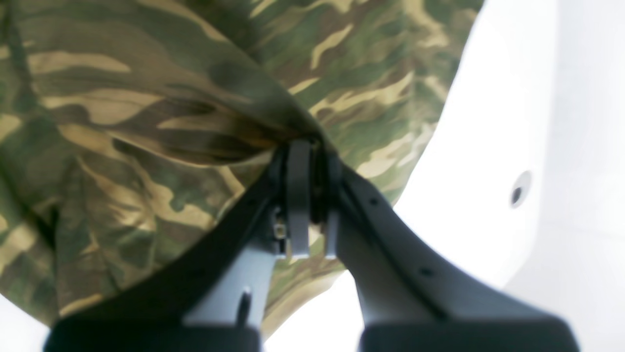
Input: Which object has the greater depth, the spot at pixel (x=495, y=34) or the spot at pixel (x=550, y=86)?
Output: The spot at pixel (x=550, y=86)
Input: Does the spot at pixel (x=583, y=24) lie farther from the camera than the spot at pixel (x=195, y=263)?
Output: Yes
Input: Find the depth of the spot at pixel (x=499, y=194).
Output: ~42.5 centimeters
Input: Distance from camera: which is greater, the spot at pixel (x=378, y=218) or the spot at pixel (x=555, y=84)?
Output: The spot at pixel (x=555, y=84)
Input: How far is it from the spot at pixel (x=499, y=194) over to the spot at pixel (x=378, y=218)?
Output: ~44.8 centimeters
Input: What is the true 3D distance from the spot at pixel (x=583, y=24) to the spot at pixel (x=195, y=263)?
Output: ~59.7 centimeters
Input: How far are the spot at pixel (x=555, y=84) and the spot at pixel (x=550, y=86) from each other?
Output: ~1.5 centimeters
